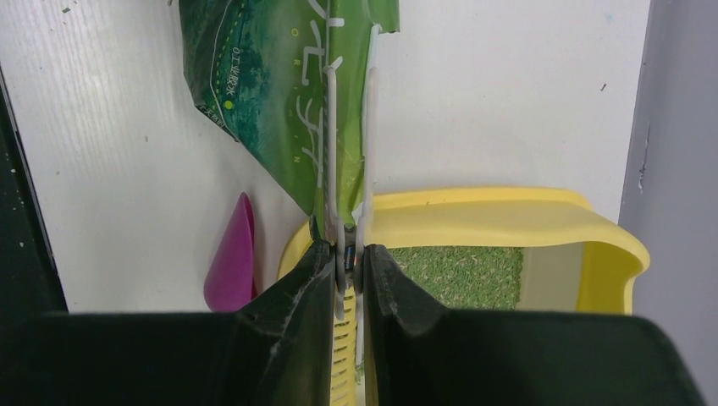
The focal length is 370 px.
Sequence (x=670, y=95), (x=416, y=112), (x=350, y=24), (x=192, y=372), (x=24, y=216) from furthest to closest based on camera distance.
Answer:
(x=670, y=95)
(x=416, y=112)
(x=24, y=216)
(x=350, y=24)
(x=192, y=372)

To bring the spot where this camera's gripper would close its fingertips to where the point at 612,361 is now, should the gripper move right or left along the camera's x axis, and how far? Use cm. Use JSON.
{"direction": "right", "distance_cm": 2.4}

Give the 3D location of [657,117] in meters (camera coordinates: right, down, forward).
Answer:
(0.436, -0.122, 0.523)

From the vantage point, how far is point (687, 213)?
19.79 inches

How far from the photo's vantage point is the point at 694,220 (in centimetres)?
49.5

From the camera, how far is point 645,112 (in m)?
0.523

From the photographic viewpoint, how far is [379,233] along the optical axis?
11.23 inches

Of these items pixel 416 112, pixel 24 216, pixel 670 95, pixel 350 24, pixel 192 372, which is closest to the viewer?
pixel 192 372

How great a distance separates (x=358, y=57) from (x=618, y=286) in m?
0.365

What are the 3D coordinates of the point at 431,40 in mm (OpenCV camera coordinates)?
(77, -165, 372)

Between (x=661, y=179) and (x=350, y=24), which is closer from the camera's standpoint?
(x=350, y=24)

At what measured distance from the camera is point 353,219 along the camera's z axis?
0.444 feet

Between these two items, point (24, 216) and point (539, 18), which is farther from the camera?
point (539, 18)

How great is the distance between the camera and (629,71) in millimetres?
490

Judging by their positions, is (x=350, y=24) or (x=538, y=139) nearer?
(x=350, y=24)

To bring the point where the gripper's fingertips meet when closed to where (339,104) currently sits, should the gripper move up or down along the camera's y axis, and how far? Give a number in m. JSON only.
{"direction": "up", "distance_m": 0.054}

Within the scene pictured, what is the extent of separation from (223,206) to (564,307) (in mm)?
405

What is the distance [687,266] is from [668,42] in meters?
0.313

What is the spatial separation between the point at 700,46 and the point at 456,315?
650 millimetres

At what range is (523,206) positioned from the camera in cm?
33.9

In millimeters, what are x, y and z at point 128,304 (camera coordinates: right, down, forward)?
(-204, 93, 324)

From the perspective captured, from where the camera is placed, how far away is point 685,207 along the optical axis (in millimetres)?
503

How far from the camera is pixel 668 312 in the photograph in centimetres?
53.8

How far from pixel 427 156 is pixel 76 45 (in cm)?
32.3

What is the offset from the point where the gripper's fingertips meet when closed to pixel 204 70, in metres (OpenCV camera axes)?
(-0.086, -0.095, 0.063)

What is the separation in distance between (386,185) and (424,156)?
0.055m

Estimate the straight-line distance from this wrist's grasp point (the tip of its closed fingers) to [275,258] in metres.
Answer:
0.232
